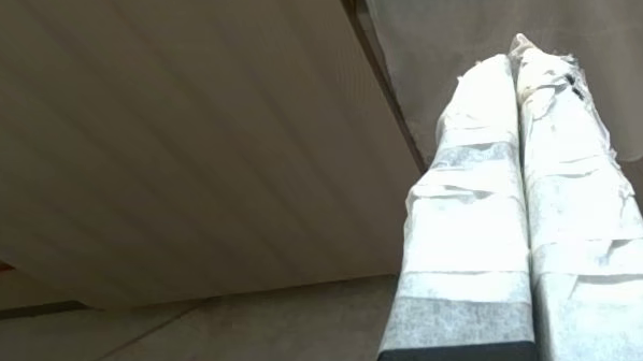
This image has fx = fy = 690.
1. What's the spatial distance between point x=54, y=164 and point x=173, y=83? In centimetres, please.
It comes to 14.7 centimetres.
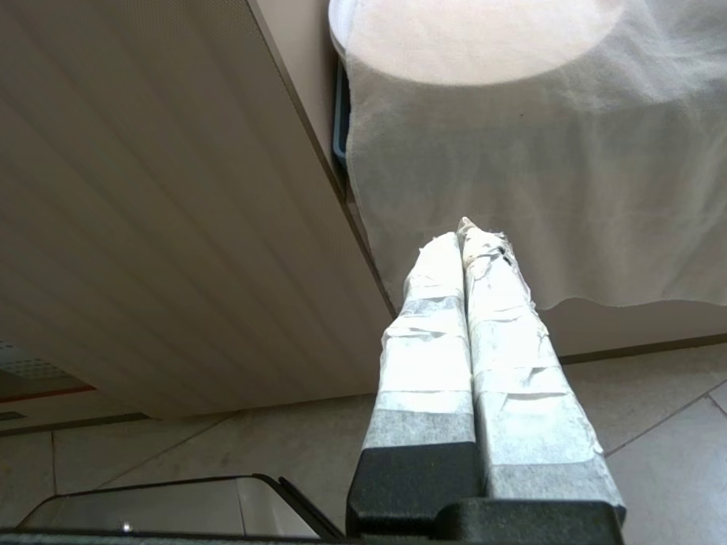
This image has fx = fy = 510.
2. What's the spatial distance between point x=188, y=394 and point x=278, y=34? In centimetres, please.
It comes to 53.3 centimetres.
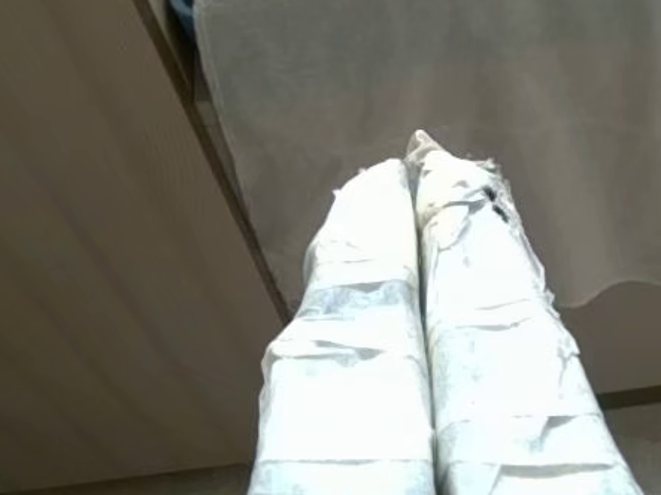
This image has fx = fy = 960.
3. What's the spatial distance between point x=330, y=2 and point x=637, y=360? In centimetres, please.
It comes to 37.8 centimetres.
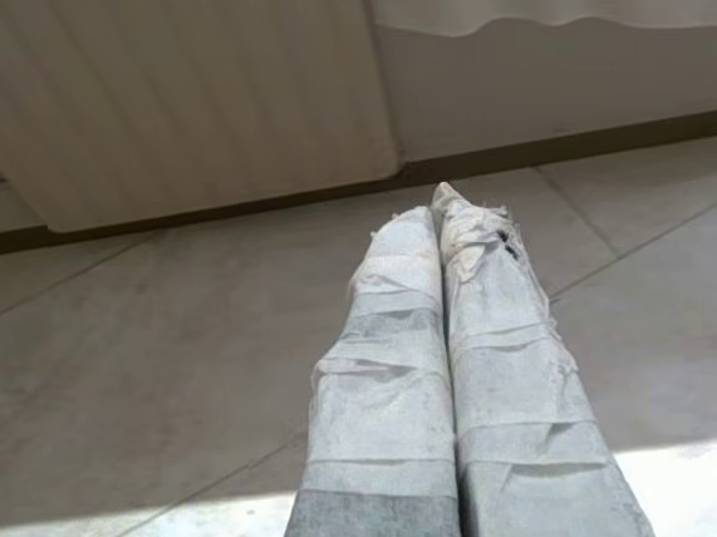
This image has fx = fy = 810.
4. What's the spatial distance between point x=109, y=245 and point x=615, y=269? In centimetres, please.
It comes to 57.7 centimetres.
